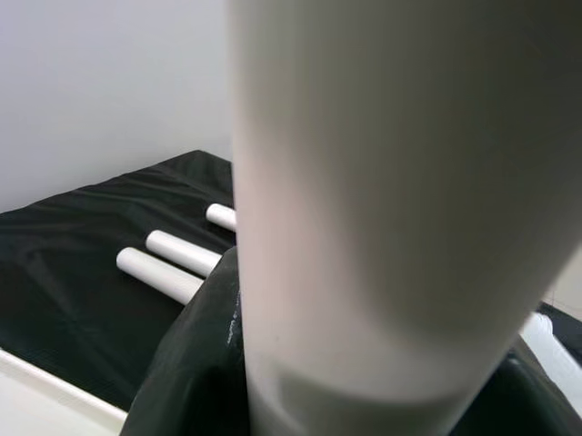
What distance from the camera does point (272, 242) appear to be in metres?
0.06

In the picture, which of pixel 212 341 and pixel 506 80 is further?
pixel 212 341

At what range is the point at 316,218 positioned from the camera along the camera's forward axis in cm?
5.4

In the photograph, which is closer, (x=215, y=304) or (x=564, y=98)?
(x=564, y=98)

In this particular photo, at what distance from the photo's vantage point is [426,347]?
0.06 metres

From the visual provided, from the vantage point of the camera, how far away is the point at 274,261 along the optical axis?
6.1 centimetres

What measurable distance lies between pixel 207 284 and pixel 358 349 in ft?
0.11

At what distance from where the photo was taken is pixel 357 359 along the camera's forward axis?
6.1 cm

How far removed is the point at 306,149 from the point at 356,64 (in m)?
0.01

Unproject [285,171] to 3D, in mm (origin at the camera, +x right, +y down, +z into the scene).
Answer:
(-2, -7, 55)

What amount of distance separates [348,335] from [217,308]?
0.079 ft

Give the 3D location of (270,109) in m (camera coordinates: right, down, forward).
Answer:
(-0.004, -0.016, 0.054)

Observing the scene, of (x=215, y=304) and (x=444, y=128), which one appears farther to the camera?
(x=215, y=304)

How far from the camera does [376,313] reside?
2.24 inches

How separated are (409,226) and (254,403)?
4.1 cm

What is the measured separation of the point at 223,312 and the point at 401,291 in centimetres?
3.2

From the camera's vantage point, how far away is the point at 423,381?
0.06 meters

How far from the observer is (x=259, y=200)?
6.2 cm

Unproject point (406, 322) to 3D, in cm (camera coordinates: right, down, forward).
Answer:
(1.7, 1.6, 5.7)

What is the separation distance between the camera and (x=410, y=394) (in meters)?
0.06
